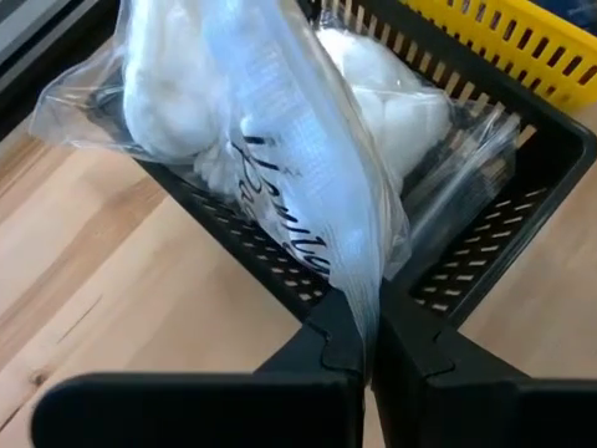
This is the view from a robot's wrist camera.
The black bin at pixel (509, 213) and the point at (236, 196) sit about 0.10 m from each other.
In this photo, of the black bin at pixel (509, 213) and the point at (217, 300), the more distant one is the point at (217, 300).
The camera is separated from the point at (412, 168) by 0.16 m.
